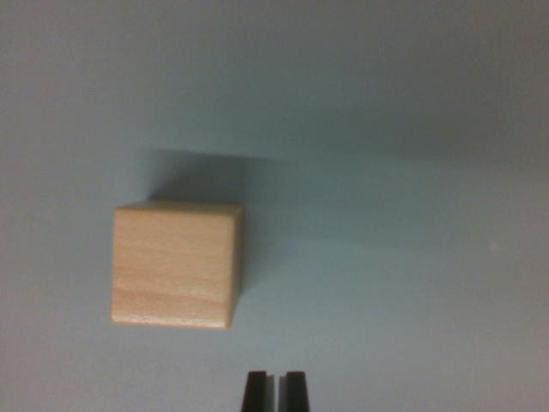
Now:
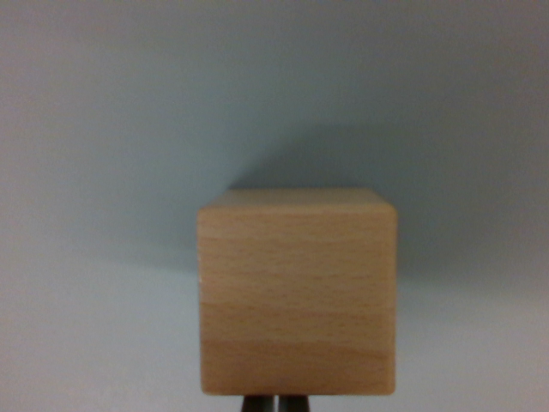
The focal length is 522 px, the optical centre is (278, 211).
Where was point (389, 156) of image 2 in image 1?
[245, 160]
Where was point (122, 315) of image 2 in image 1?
[71, 270]
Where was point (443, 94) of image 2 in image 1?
[276, 120]
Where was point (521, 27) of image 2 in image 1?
[323, 77]
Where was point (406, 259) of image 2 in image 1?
[259, 227]
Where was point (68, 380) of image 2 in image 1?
[34, 316]
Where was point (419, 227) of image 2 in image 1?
[267, 206]
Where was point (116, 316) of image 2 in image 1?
[67, 270]
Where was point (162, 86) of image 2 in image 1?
[95, 116]
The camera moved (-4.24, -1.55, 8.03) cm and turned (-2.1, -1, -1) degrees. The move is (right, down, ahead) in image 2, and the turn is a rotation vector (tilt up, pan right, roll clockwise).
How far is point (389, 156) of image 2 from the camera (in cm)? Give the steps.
Match in image 1: (245, 160)
Lens distortion: small
With the camera's turn undone = (245, 160) rotated by (2.1, 1, 1) degrees = (255, 140)
Parallax in x = 255 - 389 = -134 px
Pixels from centre = 255 - 278 = -23 px
Depth = (focal length * move right - pixels from centre * move ahead) / parallax = (522 * (-4.24) - (-23) * 8.03) / (-134) = (-2213.28 - (-184.69)) / (-134) = -2028.59 / (-134) = 15.1 cm
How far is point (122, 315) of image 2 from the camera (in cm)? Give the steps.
Match in image 1: (71, 270)
Lens distortion: small
With the camera's turn undone = (71, 270) rotated by (2.1, 1, 1) degrees = (81, 247)
Parallax in y = 247 - 315 = -68 px
Pixels from centre = 247 - 211 = 36 px
Depth = (focal length * move down - pixels from centre * move ahead) / parallax = (522 * (-1.55) - 36 * 8.03) / (-68) = (-809.1 - 289.08) / (-68) = -1098.18 / (-68) = 16.1 cm
